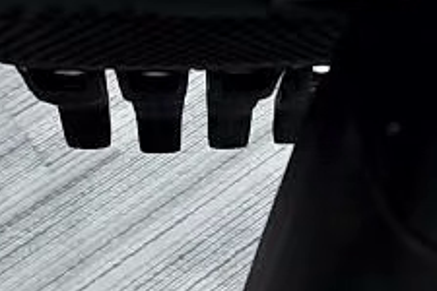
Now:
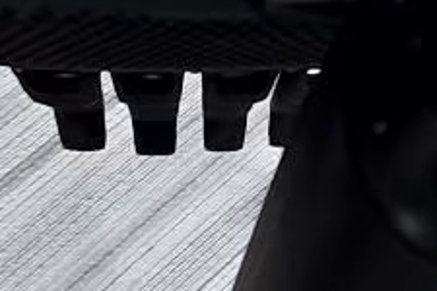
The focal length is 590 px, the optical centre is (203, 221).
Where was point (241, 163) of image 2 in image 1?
hidden
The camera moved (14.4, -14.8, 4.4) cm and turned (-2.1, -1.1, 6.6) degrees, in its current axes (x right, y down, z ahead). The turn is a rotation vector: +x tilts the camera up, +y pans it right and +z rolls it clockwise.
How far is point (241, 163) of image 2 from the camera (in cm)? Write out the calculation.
Match in image 1: hidden, so can't triangulate
Estimated depth ~ 62.4 cm
